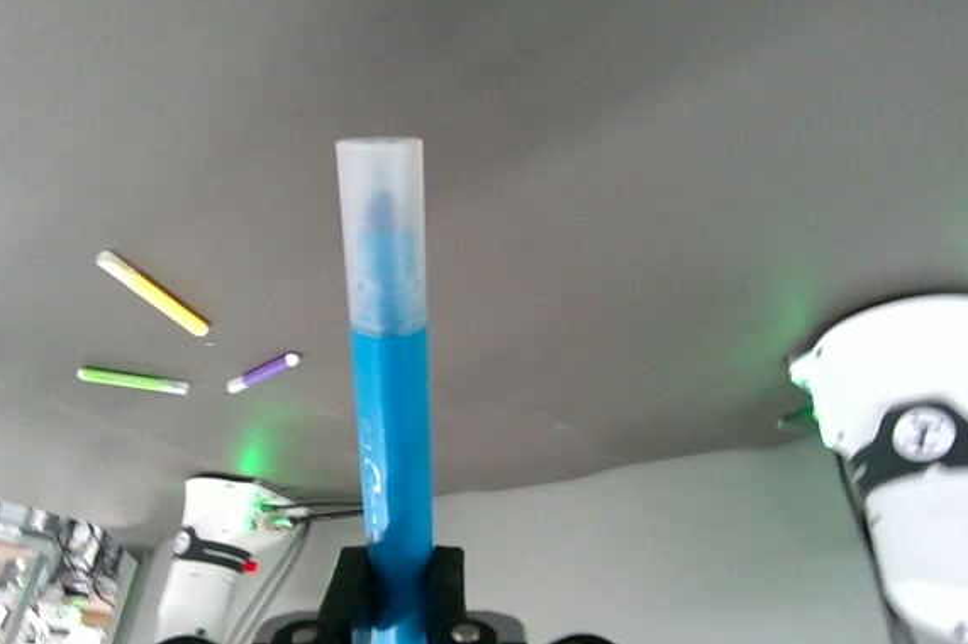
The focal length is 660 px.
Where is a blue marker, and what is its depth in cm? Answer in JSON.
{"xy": [382, 183], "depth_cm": 11.5}
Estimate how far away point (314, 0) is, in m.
0.356
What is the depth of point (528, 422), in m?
0.824
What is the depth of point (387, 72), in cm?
39.1
